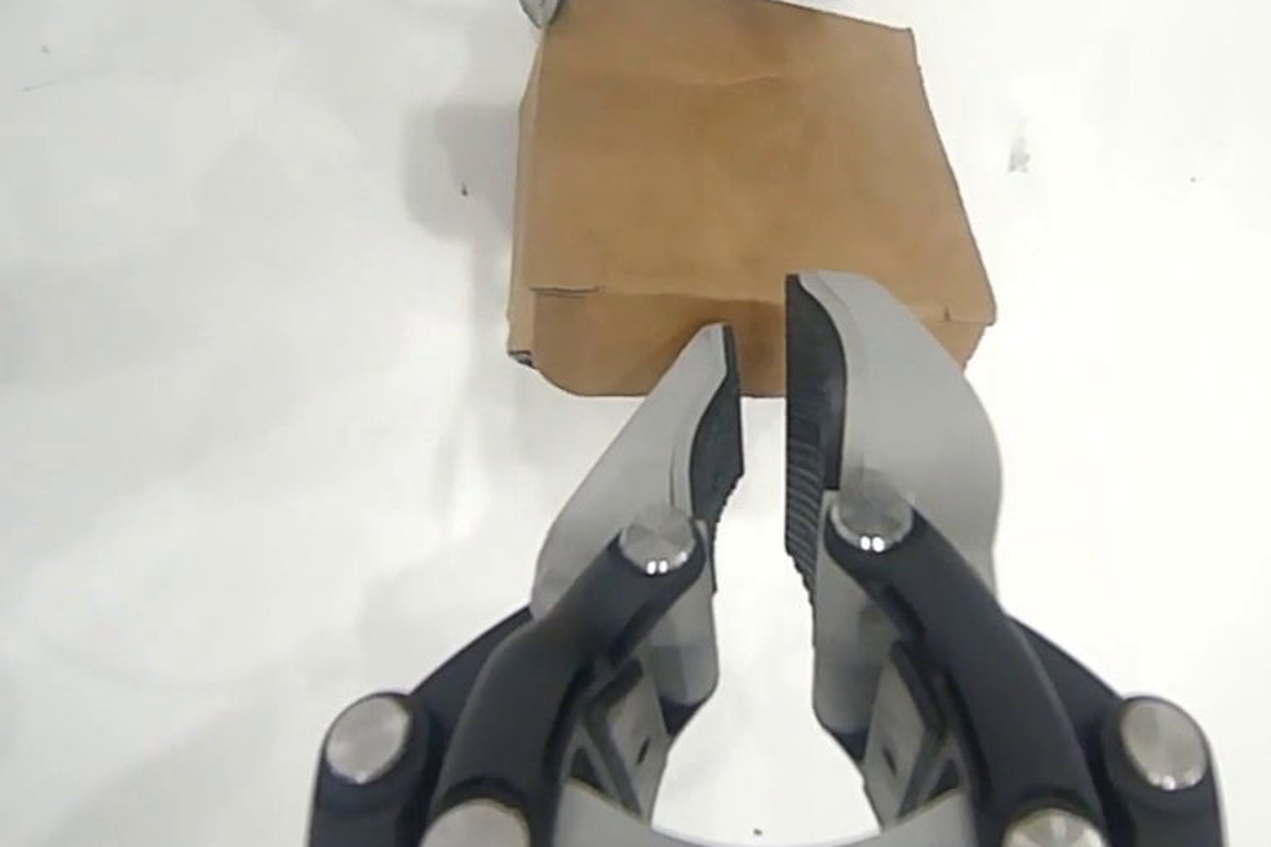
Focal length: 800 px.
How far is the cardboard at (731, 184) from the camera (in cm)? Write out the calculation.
Real size: about 7.6 cm
Endpoints: (518, 173), (958, 196)
Size in pixels = sqrt((958 - 518)^2 + (196 - 173)^2) = 441 px
Depth = focal length * real size / size in pixels = 800 * 7.6 / 441 = 13.8 cm
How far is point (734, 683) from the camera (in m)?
0.27
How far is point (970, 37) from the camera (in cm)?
27.7
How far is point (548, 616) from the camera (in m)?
0.08
